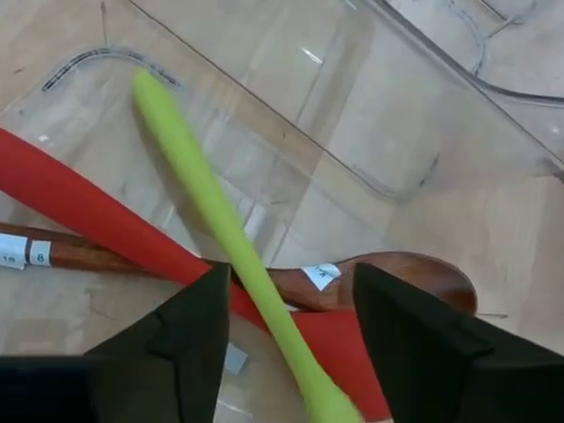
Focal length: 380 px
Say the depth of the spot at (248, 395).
Approximately 5.8 inches.
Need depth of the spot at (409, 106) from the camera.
Approximately 8.7 inches.
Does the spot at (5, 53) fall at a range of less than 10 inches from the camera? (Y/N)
Y.
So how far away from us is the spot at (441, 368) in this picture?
Approximately 2.6 inches.
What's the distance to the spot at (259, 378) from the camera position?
Approximately 5.9 inches.
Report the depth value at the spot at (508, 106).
Approximately 10.1 inches.
